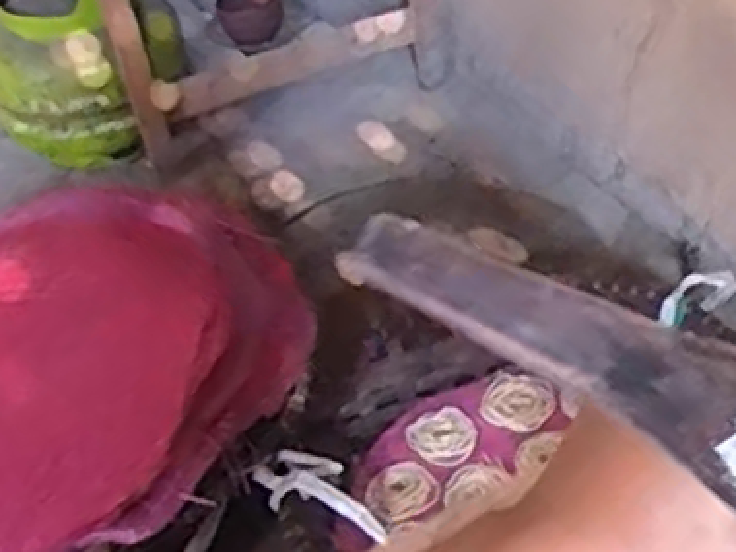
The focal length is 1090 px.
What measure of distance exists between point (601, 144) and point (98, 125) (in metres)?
0.629

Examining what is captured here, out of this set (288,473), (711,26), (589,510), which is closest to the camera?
(589,510)

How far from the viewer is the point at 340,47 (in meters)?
1.547

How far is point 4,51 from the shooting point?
1399mm

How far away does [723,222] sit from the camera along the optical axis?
3.772ft

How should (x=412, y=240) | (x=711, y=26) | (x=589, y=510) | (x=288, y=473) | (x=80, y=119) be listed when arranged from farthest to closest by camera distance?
(x=80, y=119), (x=711, y=26), (x=288, y=473), (x=589, y=510), (x=412, y=240)

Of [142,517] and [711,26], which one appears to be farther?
[711,26]

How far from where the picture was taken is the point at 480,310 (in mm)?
300

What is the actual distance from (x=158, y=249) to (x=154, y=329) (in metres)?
0.100

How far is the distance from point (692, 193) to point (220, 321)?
559 millimetres

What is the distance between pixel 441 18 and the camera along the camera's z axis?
1.559m

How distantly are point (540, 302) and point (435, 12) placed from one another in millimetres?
1304

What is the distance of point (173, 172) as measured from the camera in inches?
59.47

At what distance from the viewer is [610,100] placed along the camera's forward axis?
4.162 feet

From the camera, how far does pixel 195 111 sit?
146.6 centimetres

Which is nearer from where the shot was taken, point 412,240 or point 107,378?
point 412,240

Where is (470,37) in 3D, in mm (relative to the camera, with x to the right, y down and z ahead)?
(145, -332, 1535)

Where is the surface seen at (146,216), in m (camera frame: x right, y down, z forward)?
(-0.205, -0.055, 1.037)

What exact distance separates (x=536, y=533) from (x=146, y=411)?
563 mm

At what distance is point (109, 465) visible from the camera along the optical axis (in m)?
0.852

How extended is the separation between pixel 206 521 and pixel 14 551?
0.546 ft

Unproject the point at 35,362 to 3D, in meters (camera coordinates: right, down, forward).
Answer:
(-0.280, 0.074, 0.944)

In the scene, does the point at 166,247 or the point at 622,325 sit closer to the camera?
the point at 622,325
